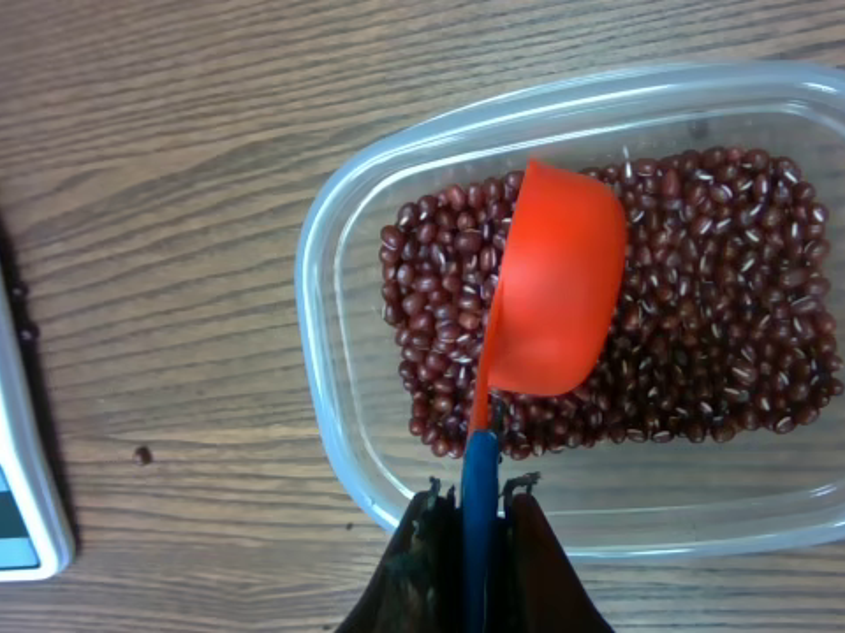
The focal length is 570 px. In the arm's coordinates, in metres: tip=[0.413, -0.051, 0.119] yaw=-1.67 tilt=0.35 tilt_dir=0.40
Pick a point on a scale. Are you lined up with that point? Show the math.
Scale: at (2, 535)
Spot straight below the gripper: (551, 364)
Offset right in the image ≈ -0.249 m
Offset up in the image ≈ -0.088 m
Image right, in the arm's axes = (cos(yaw), sin(yaw)) = (cos(-1.67), sin(-1.67)) = (-0.099, -0.995)
Image up, in the arm's axes = (-sin(yaw), cos(yaw)) = (0.995, -0.099)
Move = offset right · image right + offset up · image up = -0.249 · (-0.099, -0.995) + (-0.088) · (0.995, -0.099) = (-0.063, 0.256) m
New position = tip + move = (0.413, -0.051) + (-0.063, 0.256) = (0.350, 0.205) m
Distance to move = √((-0.063)² + 0.256²) = 0.264 m
Lined up (within 0.02 m)? 0.264 ≥ 0.02, so no
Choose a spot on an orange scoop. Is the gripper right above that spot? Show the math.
Orange scoop: at (551, 275)
Spot straight below the gripper: (551, 364)
Offset right in the image ≈ 0.006 m
Offset up in the image ≈ 0.039 m
Image right, in the arm's axes = (cos(yaw), sin(yaw)) = (cos(-1.67), sin(-1.67)) = (-0.099, -0.995)
Image up, in the arm's axes = (-sin(yaw), cos(yaw)) = (0.995, -0.099)
Move = offset right · image right + offset up · image up = 0.006 · (-0.099, -0.995) + 0.039 · (0.995, -0.099) = (0.038, -0.010) m
New position = tip + move = (0.413, -0.051) + (0.038, -0.010) = (0.451, -0.061) m
Distance to move = √(0.038² + (-0.010)²) = 0.039 m
Lined up (within 0.02 m)? 0.039 ≥ 0.02, so no
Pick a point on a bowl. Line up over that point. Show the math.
Bowl: at (757, 493)
Spot straight below the gripper: (551, 364)
Offset right in the image ≈ 0.077 m
Offset up in the image ≈ -0.045 m
Image right, in the arm's axes = (cos(yaw), sin(yaw)) = (cos(-1.67), sin(-1.67)) = (-0.099, -0.995)
Image up, in the arm's axes = (-sin(yaw), cos(yaw)) = (0.995, -0.099)
Move = offset right · image right + offset up · image up = 0.077 · (-0.099, -0.995) + (-0.045) · (0.995, -0.099) = (-0.052, -0.072) m
New position = tip + move = (0.413, -0.051) + (-0.052, -0.072) = (0.361, -0.123) m
Distance to move = √((-0.052)² + (-0.072)²) = 0.089 m
Lined up to begin with (within 0.02 m)? 0.089 ≥ 0.02, so no
